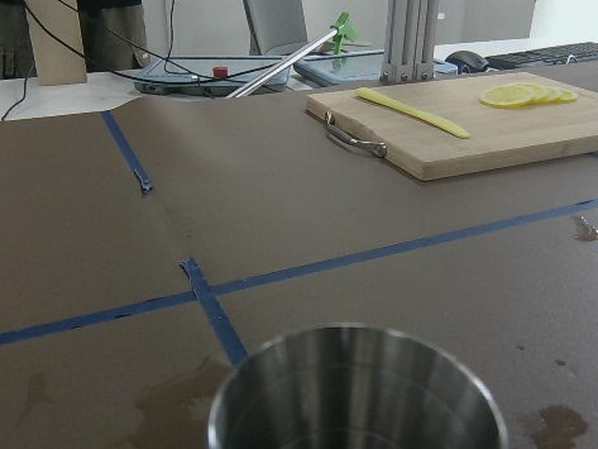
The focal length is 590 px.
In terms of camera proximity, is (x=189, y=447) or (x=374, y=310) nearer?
(x=189, y=447)

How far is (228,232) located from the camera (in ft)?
1.34

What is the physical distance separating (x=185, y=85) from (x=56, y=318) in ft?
2.78

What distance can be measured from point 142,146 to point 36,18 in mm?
729

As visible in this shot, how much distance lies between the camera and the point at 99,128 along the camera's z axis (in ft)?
2.01

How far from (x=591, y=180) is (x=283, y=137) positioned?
0.28m

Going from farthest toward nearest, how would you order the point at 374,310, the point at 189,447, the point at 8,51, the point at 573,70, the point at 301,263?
the point at 8,51 → the point at 573,70 → the point at 301,263 → the point at 374,310 → the point at 189,447

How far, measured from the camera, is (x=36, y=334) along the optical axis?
305mm

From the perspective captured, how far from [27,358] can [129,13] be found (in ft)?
4.72

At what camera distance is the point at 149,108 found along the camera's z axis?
26.08 inches

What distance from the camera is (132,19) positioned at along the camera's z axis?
156.0 centimetres

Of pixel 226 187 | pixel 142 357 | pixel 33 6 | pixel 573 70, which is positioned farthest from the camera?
pixel 33 6

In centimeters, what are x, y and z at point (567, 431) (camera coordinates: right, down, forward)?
(11.4, 8.8, 25.2)

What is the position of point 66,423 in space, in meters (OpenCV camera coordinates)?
(-0.099, 0.085, 0.252)

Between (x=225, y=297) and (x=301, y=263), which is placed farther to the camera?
(x=301, y=263)

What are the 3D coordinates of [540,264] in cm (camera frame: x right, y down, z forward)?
(15.3, 2.6, 37.4)

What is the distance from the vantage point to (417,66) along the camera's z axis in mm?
771

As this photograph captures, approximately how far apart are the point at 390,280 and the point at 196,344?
0.408 feet

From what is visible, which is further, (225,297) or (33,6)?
(33,6)

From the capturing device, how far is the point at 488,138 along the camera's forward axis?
53.8 cm

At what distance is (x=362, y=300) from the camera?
1.106 ft

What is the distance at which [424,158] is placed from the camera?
48.9 cm

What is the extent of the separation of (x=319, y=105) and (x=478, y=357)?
1.334 feet
